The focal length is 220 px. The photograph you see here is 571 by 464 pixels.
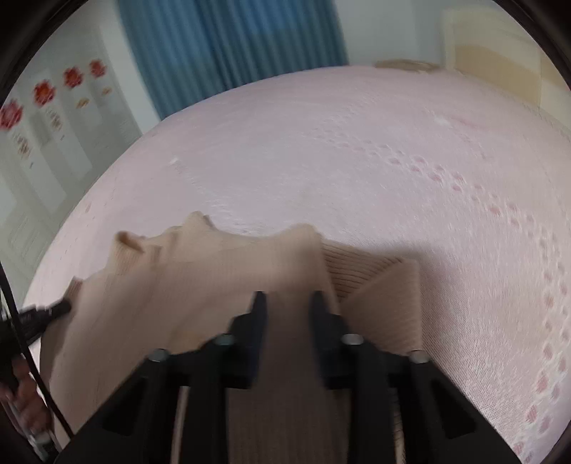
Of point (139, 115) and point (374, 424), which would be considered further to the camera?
point (139, 115)

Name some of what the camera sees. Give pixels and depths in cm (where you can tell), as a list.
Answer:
- pink patterned sheet (357, 161): 24.3 cm
- blue curtain (232, 46)
- garment (214, 278): 16.5 cm

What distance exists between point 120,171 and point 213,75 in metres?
1.513

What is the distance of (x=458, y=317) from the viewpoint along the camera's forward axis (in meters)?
0.106

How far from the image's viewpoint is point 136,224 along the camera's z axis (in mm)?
280

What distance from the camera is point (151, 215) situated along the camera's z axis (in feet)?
0.914

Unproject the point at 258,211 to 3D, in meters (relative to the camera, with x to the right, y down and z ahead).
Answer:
(-0.031, -0.032, 0.217)

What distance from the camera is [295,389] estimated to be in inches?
3.93

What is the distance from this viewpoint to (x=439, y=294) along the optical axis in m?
0.121

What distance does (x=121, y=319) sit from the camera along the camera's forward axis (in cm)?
15.7

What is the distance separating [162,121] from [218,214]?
130.6 cm

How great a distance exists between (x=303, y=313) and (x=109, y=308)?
0.205m

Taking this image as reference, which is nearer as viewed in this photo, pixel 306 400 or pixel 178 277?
pixel 306 400

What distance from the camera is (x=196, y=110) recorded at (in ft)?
2.803

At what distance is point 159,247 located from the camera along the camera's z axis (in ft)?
0.670

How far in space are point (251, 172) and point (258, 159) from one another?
1.44 inches

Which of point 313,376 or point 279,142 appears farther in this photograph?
point 279,142

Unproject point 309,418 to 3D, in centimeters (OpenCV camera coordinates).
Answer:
(1.0, 8.9, 8.6)
